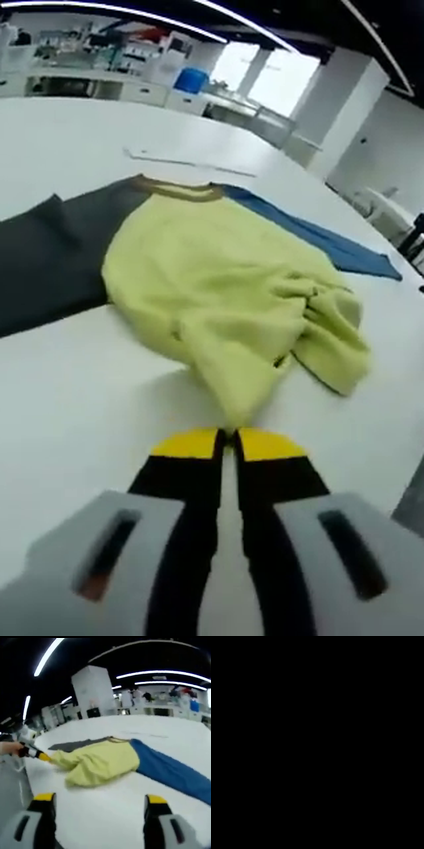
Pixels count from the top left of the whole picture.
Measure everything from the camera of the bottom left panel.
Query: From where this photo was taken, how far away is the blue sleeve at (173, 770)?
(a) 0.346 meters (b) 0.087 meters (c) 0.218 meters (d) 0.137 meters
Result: (c) 0.218 meters
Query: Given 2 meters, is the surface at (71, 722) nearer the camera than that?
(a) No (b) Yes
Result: (b) Yes
